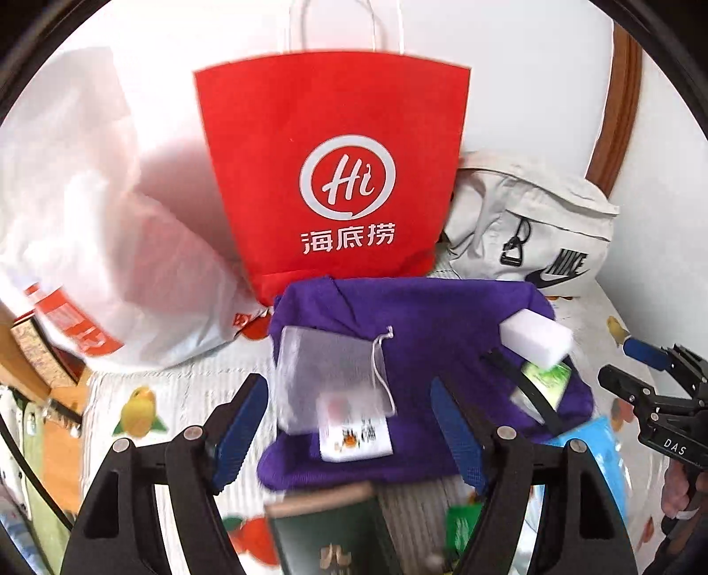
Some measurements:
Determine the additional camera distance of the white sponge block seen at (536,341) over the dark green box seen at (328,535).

The white sponge block seen at (536,341) sits 11.0 centimeters further back.

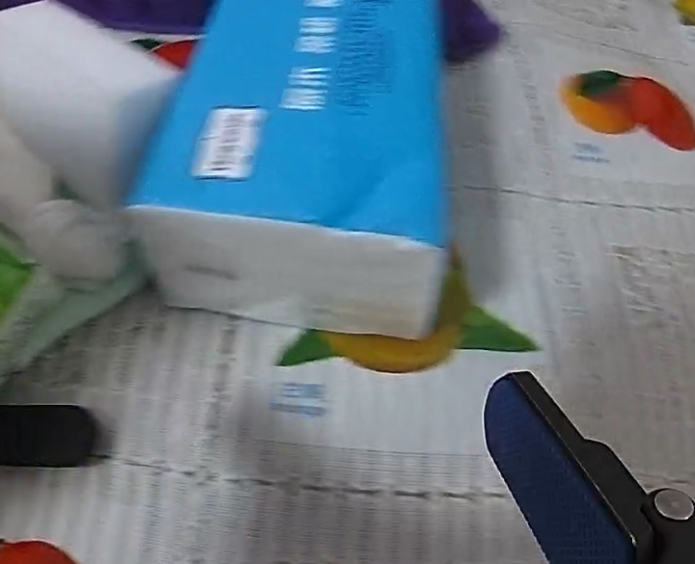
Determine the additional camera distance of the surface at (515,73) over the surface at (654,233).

The surface at (515,73) sits 4.6 centimeters further back.

